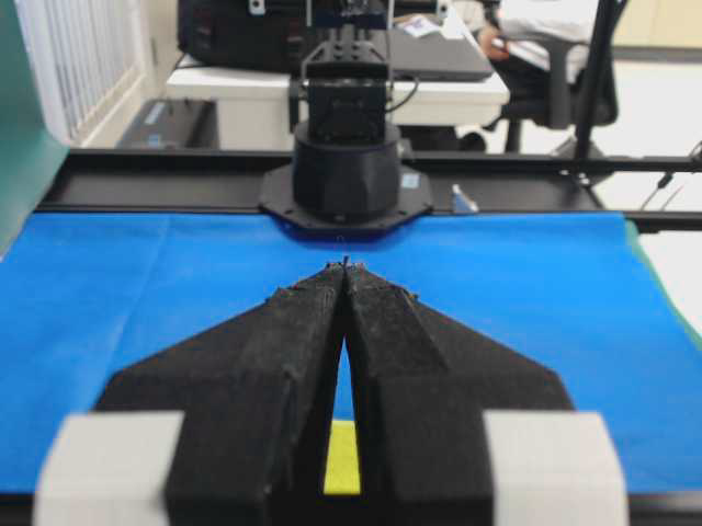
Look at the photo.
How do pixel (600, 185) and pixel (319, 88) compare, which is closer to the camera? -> Going with pixel (319, 88).
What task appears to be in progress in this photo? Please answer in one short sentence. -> The gripper appears to be positioned over a yellow item on the table, possibly to pick it up, although the exact task is not certain.
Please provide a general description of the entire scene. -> A dark two-fingered gripper with pale patches extends over a table covered with a blue cloth, and a yellow object is partly visible between its fingers. A black robotic mount stands at the far edge of the table. Behind it are a white surface holding dark equipment and what appears to be an office chair.
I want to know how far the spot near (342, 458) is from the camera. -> 48.8 cm or so.
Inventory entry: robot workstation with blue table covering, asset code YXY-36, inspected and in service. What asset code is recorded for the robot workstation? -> YXY-36
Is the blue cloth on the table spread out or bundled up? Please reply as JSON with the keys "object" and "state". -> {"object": "blue cloth", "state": "spread out"}
